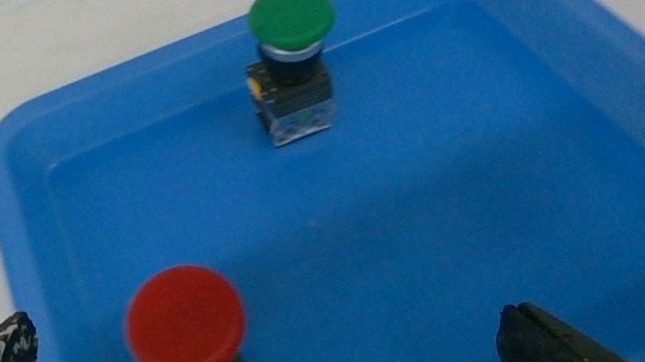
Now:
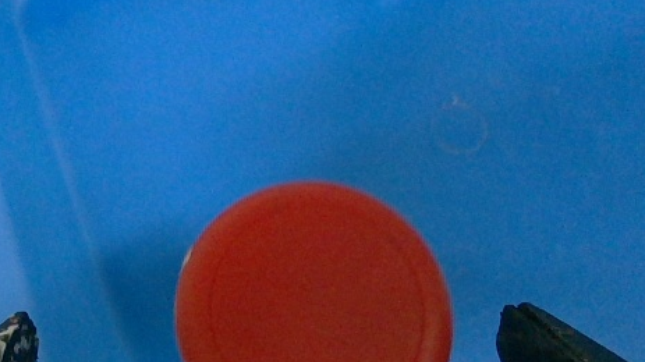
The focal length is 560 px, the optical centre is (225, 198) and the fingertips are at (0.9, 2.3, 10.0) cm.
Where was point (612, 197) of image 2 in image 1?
[407, 277]
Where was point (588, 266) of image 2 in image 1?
[393, 318]
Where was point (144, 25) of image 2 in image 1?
[123, 181]
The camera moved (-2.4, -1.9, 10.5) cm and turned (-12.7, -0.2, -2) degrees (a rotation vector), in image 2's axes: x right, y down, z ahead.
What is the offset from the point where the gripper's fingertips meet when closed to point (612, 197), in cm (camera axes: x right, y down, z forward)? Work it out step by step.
Match in image 1: (407, 277)
Lens distortion: small
With the camera's turn undone = (407, 277) rotated by (12.7, 0.2, 2) degrees = (407, 159)
Disparity in x = 407 - 612 = -205 px
Pixels from centre = 407 - 225 = 182 px
Depth = (focal length * move right - pixels from centre * move ahead) / disparity = (560 * (-2.4) - 182 * 10.5) / (-205) = (-1344 - 1911) / (-205) = -3255 / (-205) = 15.9 cm
Right of the camera = (x - centre x) * depth / focal length = (612 - 225) * 15.9 / 560 = 11.0 cm
Down from the camera = (y - centre y) * depth / focal length = (197 - 198) * 15.9 / 560 = 0.0 cm
From the fingertips = (right, down, depth) - fingertips = (11.0, 0.0, 15.9) - (0.9, 2.3, 10.0) = (10.1, -2.3, 5.9) cm
Between the fingers? no
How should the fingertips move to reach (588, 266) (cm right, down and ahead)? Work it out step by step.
Match in image 1: (393, 318)
Lens distortion: small
With the camera's turn undone = (393, 318) rotated by (12.7, 0.2, 2) degrees = (389, 198)
Disparity in x = 389 - 588 = -199 px
Pixels from centre = 389 - 225 = 164 px
Depth = (focal length * move right - pixels from centre * move ahead) / disparity = (560 * (-2.4) - 164 * 10.5) / (-199) = (-1344 - 1722) / (-199) = -3066 / (-199) = 15.4 cm
Right of the camera = (x - centre x) * depth / focal length = (588 - 225) * 15.4 / 560 = 10.0 cm
Down from the camera = (y - centre y) * depth / focal length = (266 - 198) * 15.4 / 560 = 1.9 cm
From the fingertips = (right, down, depth) - fingertips = (10.0, 1.9, 15.4) - (0.9, 2.3, 10.0) = (9.1, -0.4, 5.4) cm
Between the fingers? no
